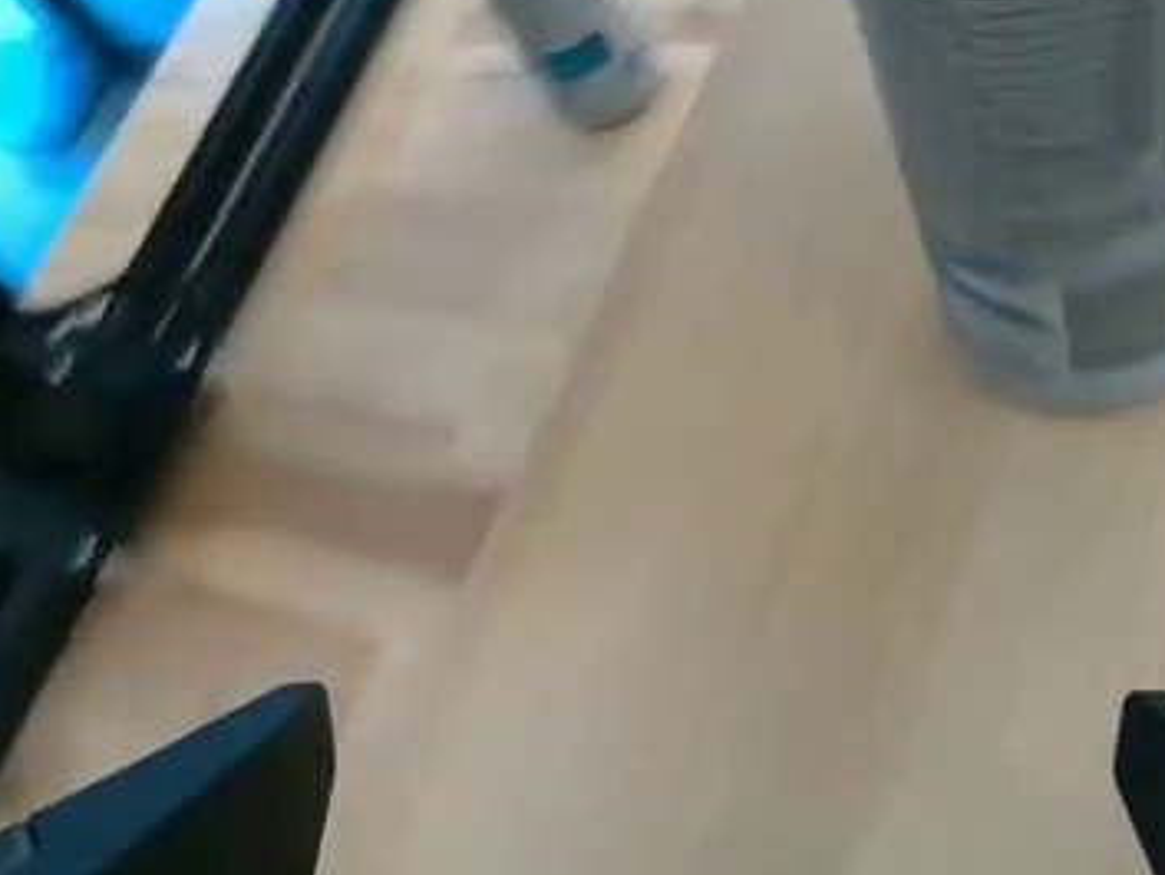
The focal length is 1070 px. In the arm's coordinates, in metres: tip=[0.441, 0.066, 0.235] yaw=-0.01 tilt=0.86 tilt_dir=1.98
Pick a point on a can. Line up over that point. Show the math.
Can: pixel (1074, 64)
Going straight down, the gripper lands at: (946, 845)
Gap right in the image ≈ 0.042 m
Gap up in the image ≈ 0.088 m
Image right, in the arm's axes = (cos(yaw), sin(yaw)) = (cos(-0.01), sin(-0.01)) = (1.000, -0.010)
Image up, in the arm's axes = (-sin(yaw), cos(yaw)) = (0.010, 1.000)
Move = gap right × image right + gap up × image up = 0.042 × (1.000, -0.010) + 0.088 × (0.010, 1.000) = (0.043, 0.088) m
Goal = tip + move = (0.441, 0.066) + (0.043, 0.088) = (0.484, 0.154) m
Length of the move = √(0.043² + 0.088²) = 0.098 m
Lined up before the move (within 0.02 m)? 0.098 ≥ 0.02, so no
